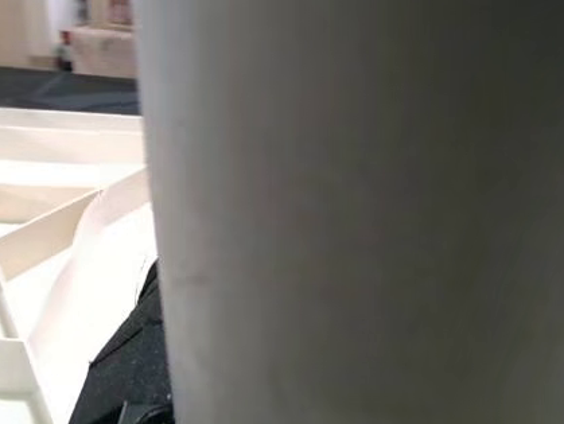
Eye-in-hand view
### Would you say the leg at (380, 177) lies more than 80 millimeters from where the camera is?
no

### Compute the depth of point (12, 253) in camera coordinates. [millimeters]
That's 291 millimeters.

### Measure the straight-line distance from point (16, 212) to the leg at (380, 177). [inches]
~13.7 inches

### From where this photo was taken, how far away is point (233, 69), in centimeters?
Depth: 4.2 centimeters.

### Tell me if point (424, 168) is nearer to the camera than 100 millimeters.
yes

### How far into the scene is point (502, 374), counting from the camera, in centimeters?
About 5.1 centimeters.

